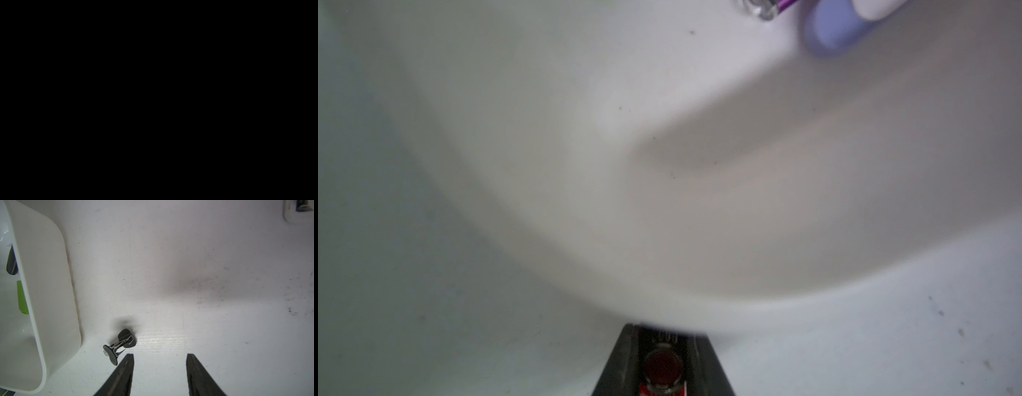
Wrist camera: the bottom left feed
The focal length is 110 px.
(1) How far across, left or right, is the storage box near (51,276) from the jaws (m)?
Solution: 0.141 metres to the left
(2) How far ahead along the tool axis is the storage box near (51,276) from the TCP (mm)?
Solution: 78 millimetres
